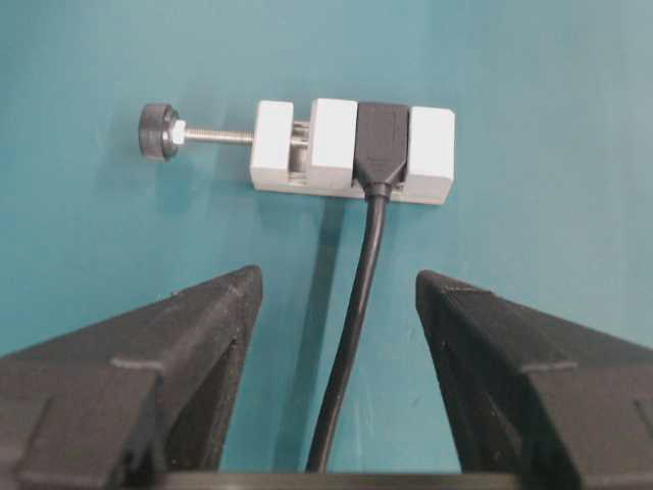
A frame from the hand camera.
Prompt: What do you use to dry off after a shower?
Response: A towel

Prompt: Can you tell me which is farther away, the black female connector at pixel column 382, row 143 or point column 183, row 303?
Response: black female connector at pixel column 382, row 143

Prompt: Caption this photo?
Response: A small white vise holds a black cable connector on a teal surface, with dark gripper fingers in the foreground.

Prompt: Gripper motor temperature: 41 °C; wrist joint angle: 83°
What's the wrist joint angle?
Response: 83°

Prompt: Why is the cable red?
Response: The cable isn't red; it's black.

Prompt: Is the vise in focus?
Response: Yes, fairly sharp

